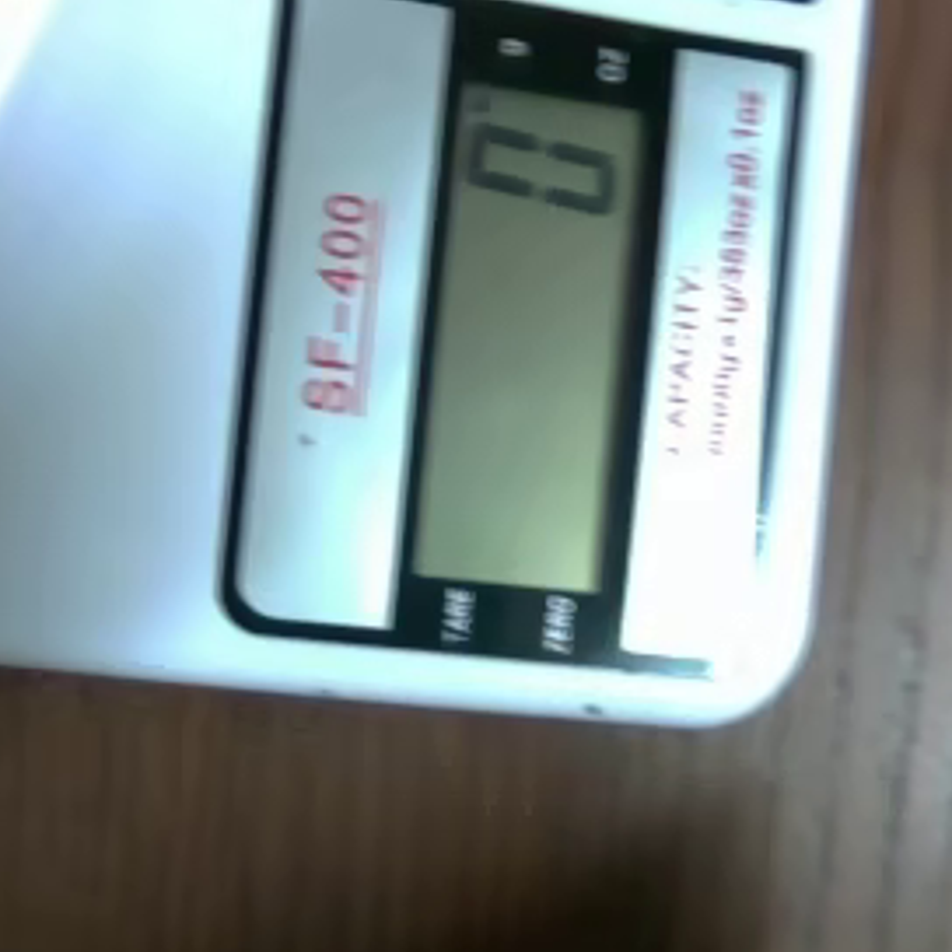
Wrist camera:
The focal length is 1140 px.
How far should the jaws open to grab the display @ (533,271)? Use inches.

0.8 inches

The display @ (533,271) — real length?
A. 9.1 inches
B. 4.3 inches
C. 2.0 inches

C

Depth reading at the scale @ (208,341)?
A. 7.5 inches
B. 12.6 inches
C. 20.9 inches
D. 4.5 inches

D

